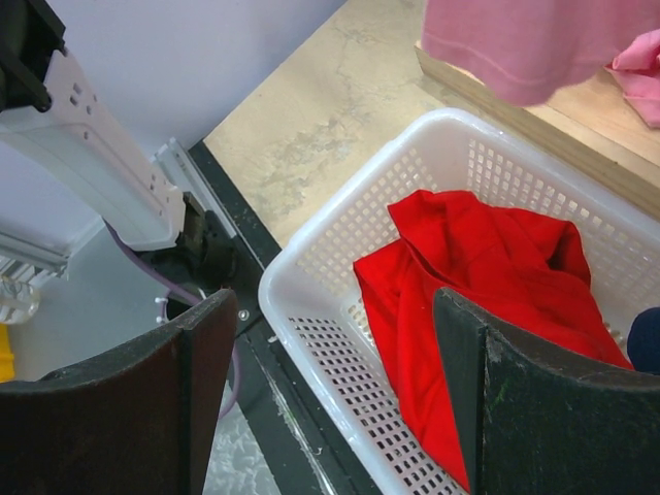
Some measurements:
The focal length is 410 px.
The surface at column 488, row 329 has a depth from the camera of 0.101 m.
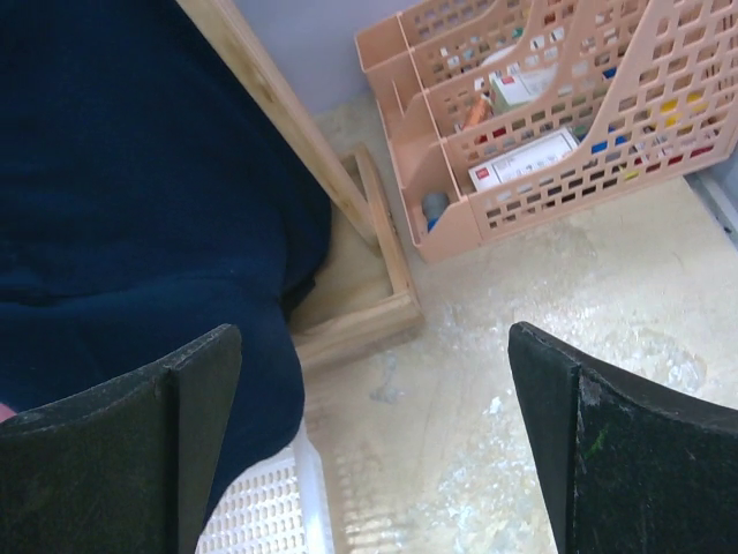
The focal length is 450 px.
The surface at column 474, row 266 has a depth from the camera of 0.494 m.
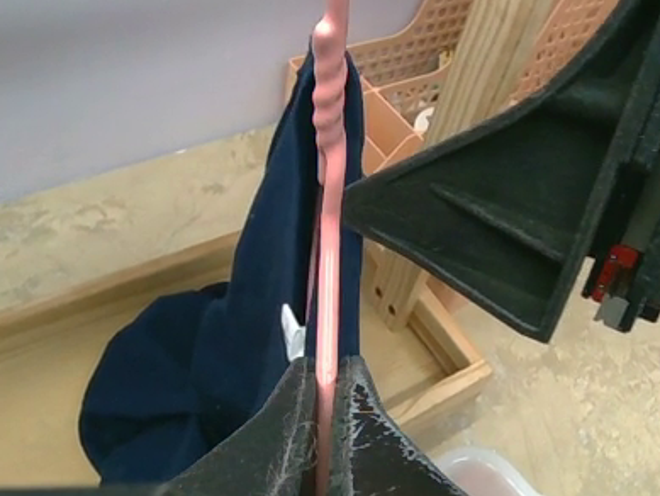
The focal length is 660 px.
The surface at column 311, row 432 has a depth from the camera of 0.099 m.
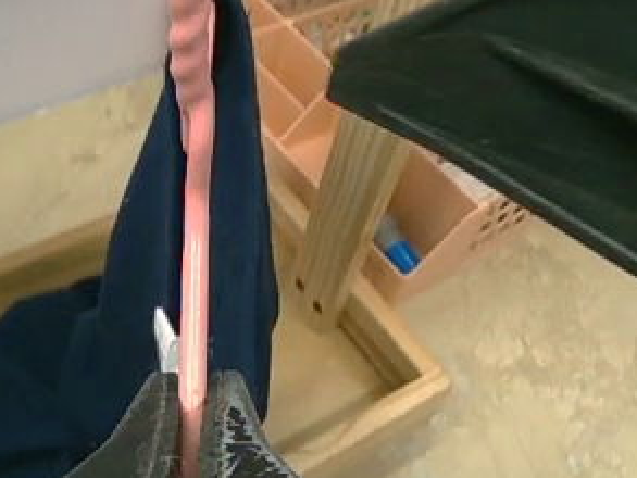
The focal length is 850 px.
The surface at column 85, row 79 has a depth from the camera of 0.746 m.
